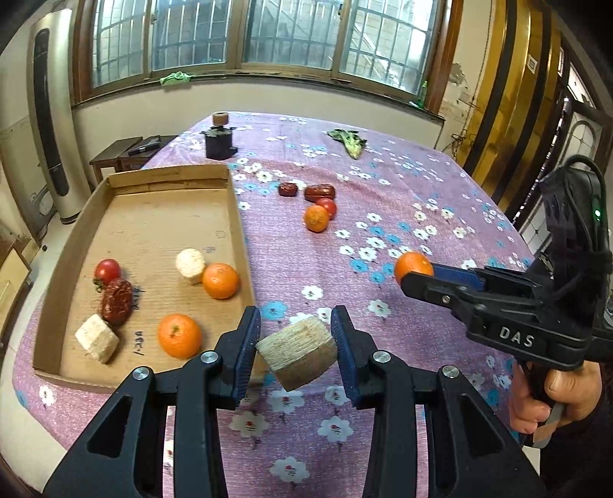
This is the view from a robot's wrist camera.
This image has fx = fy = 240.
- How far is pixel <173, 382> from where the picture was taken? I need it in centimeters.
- It's about 6.7 cm away.
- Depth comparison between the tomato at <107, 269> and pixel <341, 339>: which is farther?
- The tomato at <107, 269> is further away.
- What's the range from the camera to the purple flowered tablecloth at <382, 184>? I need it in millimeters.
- Approximately 433 mm.
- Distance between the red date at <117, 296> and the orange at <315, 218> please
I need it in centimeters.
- Straight line: 23.3 cm.
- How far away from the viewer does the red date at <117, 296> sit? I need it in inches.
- I'd say 6.3 in.
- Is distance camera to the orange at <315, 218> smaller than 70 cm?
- Yep
